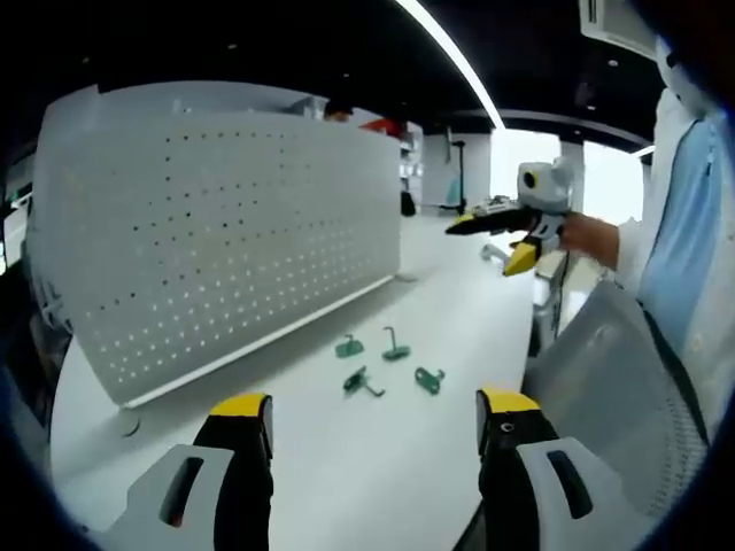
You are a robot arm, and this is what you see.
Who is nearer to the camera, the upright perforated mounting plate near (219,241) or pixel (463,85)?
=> upright perforated mounting plate near (219,241)
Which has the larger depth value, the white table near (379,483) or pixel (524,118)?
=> pixel (524,118)
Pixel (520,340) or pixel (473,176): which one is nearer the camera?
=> pixel (520,340)
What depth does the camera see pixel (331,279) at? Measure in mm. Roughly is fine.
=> 476
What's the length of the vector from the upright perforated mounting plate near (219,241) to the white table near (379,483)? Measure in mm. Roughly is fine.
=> 342
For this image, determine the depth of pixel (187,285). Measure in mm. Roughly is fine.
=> 257
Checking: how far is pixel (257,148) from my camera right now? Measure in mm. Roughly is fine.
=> 289
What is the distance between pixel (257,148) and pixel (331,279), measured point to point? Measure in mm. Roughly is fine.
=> 279
